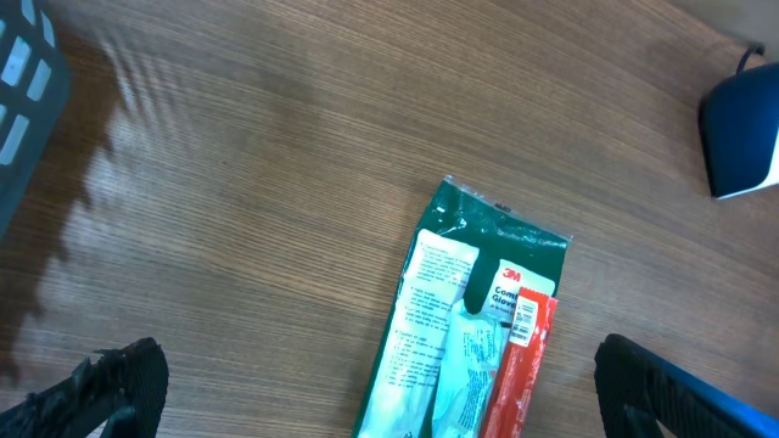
The forward offset of the long red packet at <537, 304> from the gripper's fingertips along the gripper's axis is 0.19m.
From the hand's current position, the package at <475, 336> is to the right.
With respect to the gripper tips, the lateral displacement of the long red packet is 0.12m to the right.
To be level with the package at <475, 336>, the gripper must still advance 0.15m.
